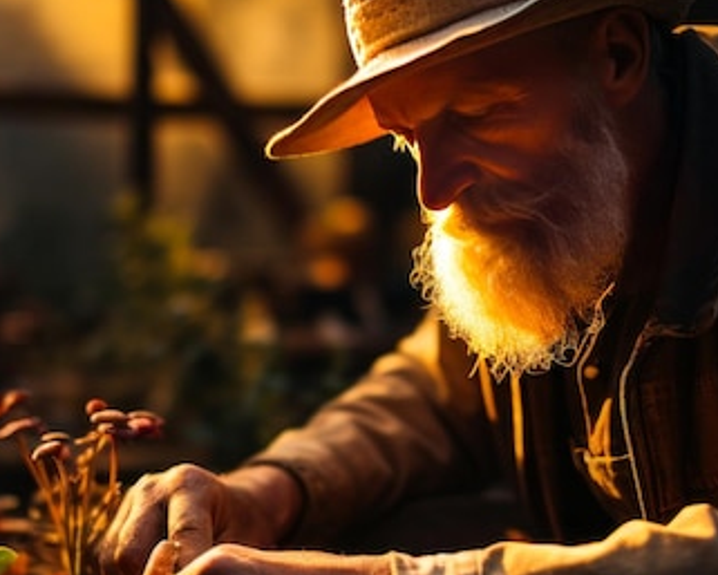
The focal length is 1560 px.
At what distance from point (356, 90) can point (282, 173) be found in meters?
6.37

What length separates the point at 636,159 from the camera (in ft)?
8.10

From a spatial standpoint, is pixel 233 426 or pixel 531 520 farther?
pixel 233 426

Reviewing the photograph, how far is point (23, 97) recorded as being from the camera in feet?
25.7

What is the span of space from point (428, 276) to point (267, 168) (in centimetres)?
465

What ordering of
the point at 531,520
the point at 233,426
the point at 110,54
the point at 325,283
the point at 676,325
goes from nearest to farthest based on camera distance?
the point at 676,325 < the point at 531,520 < the point at 233,426 < the point at 325,283 < the point at 110,54

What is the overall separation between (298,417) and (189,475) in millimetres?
1689

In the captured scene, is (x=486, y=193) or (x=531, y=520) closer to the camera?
(x=486, y=193)

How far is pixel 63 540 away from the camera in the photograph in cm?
245

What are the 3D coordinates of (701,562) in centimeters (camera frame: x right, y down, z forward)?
(41, 33, 188)

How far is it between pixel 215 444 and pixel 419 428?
4.91 feet

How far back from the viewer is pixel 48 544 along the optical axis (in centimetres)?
271

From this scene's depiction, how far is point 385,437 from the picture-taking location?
2966mm

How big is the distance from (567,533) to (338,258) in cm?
489

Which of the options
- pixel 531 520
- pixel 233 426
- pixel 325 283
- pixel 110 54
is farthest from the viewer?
pixel 110 54

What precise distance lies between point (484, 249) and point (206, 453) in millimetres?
2204

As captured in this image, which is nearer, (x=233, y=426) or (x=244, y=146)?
(x=233, y=426)

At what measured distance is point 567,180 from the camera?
237cm

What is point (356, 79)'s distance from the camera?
2.29 meters

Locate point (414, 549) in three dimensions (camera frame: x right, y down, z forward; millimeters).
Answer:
(108, 504, 2979)

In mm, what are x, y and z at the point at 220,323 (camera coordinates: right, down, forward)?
(-452, 117, 5072)

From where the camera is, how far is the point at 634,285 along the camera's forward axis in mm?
2546

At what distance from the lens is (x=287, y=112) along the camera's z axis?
8751 millimetres
